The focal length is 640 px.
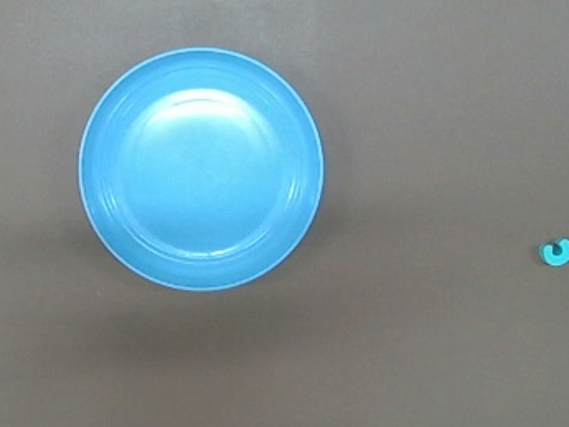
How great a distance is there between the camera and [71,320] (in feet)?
1.796

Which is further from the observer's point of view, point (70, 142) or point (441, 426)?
point (441, 426)

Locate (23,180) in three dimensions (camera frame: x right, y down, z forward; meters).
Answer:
(-0.221, -0.028, 0.520)

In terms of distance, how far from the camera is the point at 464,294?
0.587 metres

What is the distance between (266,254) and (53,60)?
23.9 cm

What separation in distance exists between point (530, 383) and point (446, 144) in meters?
0.235

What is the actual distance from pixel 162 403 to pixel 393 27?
0.382m

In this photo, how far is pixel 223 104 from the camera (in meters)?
0.527

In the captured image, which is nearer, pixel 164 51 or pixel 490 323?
pixel 164 51

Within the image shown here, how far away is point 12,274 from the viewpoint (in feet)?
1.749

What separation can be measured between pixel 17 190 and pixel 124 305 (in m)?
0.137

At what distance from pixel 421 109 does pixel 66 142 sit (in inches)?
11.72

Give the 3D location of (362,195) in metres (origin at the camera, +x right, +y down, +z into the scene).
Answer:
(0.064, -0.015, 0.560)

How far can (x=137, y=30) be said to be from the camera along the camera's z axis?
51.1cm

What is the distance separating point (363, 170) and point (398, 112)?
55 millimetres

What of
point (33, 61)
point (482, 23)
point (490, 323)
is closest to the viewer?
point (33, 61)

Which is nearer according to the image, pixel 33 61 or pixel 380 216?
pixel 33 61

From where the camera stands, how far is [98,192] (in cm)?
51.2

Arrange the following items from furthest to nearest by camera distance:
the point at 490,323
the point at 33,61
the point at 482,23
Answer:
the point at 490,323
the point at 482,23
the point at 33,61

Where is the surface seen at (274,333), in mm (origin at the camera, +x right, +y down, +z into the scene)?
(-10, 108, 573)

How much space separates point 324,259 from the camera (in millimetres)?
567

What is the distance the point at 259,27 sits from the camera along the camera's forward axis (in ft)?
1.719

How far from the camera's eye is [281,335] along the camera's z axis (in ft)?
1.883
